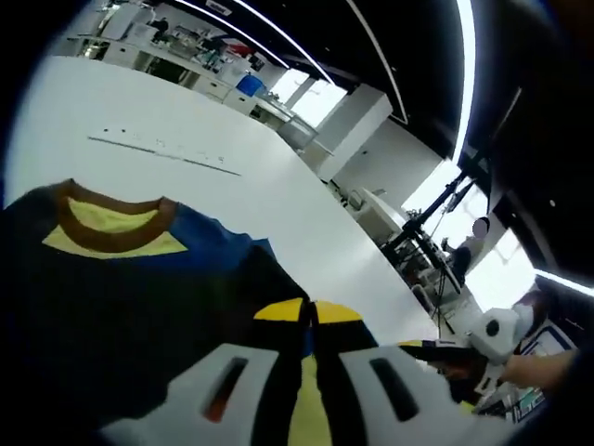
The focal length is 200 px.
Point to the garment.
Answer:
(139, 297)

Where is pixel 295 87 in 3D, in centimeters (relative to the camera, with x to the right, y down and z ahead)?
(-34.6, -449.0, 563.6)

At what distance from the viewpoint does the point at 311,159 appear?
370.4cm

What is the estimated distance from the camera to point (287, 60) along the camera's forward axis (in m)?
5.382

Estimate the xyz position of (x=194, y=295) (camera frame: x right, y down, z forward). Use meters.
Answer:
(-0.090, 0.062, 0.132)

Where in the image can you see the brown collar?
[111, 223]

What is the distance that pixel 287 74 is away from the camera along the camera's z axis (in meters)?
5.783

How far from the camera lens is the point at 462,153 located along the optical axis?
3.016 meters

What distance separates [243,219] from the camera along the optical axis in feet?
0.860

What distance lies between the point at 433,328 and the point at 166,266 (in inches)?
26.55

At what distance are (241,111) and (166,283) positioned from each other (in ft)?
7.844

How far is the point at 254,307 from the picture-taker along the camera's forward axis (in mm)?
164

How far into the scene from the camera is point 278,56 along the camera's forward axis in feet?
17.036

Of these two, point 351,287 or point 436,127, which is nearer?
point 351,287

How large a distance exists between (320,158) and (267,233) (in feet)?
12.186

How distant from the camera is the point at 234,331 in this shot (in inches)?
5.18

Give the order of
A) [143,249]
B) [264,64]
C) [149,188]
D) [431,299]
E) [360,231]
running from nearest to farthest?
[143,249]
[149,188]
[360,231]
[431,299]
[264,64]

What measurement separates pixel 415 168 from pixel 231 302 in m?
5.046

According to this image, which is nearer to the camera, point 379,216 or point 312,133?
point 379,216
